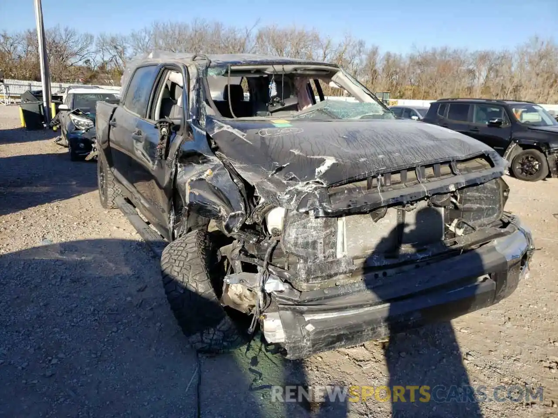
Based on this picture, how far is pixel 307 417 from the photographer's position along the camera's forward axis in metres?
2.41

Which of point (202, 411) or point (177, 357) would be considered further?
point (177, 357)

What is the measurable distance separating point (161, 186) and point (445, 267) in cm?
225

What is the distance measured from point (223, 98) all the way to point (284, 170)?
151 cm

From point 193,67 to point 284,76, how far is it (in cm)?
95

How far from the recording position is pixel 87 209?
5938 mm

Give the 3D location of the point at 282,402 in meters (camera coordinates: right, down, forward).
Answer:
(0.02, 1.16, 2.53)

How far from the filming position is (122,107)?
4.77 metres

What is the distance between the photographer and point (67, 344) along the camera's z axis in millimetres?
2943

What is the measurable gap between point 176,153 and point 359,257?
1.57 m

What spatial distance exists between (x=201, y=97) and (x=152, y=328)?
182 cm

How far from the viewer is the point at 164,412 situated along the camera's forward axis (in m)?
2.39

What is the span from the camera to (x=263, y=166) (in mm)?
2547

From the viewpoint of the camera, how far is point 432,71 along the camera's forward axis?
1421 inches

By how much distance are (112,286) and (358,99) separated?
9.86 ft

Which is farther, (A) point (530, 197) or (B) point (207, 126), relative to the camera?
(A) point (530, 197)

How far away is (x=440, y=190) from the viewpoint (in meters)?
2.61

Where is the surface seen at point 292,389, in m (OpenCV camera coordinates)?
(0.08, 1.12, 2.63)

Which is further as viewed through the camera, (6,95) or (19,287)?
(6,95)

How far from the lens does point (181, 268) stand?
289cm

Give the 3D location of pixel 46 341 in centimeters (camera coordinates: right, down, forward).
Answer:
(-163, 93, 296)

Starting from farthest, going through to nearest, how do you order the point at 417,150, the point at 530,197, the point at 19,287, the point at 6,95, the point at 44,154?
the point at 6,95, the point at 44,154, the point at 530,197, the point at 19,287, the point at 417,150

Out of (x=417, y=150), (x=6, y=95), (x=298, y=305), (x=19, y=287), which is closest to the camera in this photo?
(x=298, y=305)
